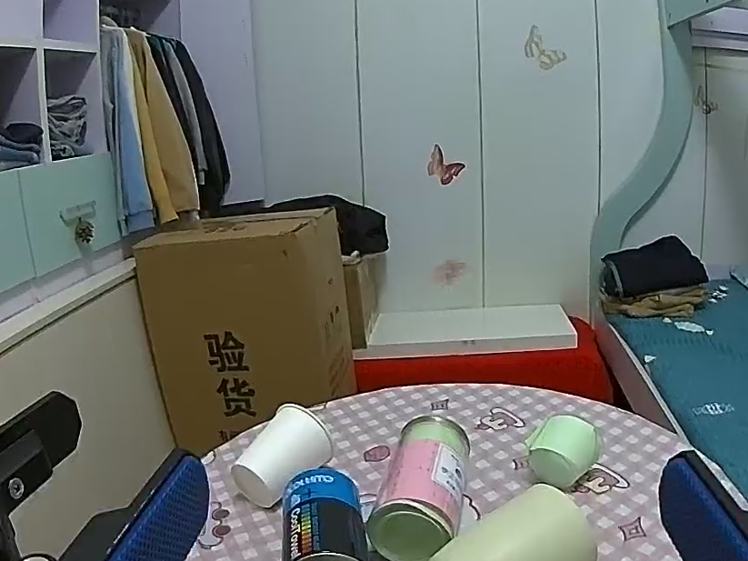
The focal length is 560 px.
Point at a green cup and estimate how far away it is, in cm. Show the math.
Position in the image: (563, 446)
Edge pixels: (536, 476), (588, 423)
Span in pixels = sqrt((588 - 536)^2 + (476 - 423)^2) = 74 px
Actual span ≈ 6.9 cm
Distance from the camera = focal length * actual span / span in pixels = 560 * 6.9 / 74 = 52.2 cm
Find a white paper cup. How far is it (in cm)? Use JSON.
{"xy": [295, 443], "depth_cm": 50.6}
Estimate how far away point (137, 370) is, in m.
1.229
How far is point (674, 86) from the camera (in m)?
1.667
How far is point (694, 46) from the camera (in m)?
1.631
